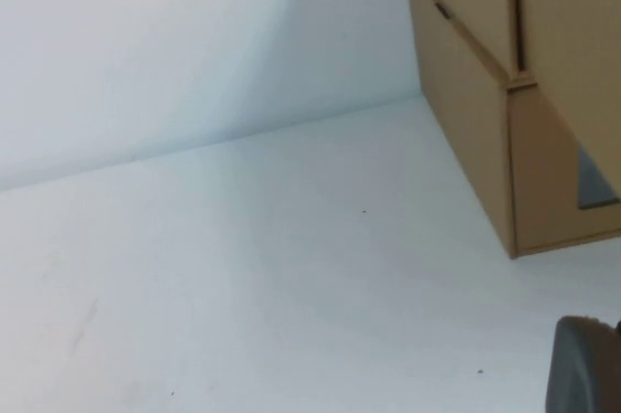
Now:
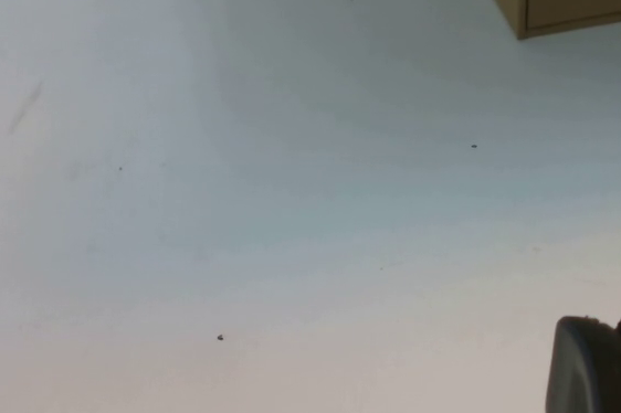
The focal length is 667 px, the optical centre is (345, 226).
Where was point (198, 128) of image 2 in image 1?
[235, 350]
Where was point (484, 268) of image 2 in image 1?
out of view
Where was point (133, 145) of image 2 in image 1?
[179, 368]
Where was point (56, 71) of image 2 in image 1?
[108, 288]
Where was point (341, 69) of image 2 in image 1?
[358, 286]
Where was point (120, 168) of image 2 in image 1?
[169, 393]
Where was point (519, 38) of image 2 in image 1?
[512, 257]
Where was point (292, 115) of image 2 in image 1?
[317, 335]
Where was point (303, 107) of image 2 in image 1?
[326, 327]
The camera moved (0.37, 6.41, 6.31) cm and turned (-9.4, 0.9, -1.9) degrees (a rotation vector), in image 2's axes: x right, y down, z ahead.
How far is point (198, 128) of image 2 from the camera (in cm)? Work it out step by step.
Same point in image 1: (235, 350)
Lens distortion: small
Without the rotation = (235, 350) rotated by (9.4, -0.9, 1.9) degrees = (224, 236)
Parallax in y = 236 - 128 = 108 px
Pixels from centre = 236 - 226 = 10 px
Depth = (focal length * move down - pixels from centre * move ahead) / parallax = (667 * 6.41 - 10 * 6.31) / 108 = (4275.47 - 63.1) / 108 = 4212.37 / 108 = 39.0 cm
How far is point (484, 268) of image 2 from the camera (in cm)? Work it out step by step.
Same point in image 1: out of view, so can't triangulate
Depth: about 28.8 cm
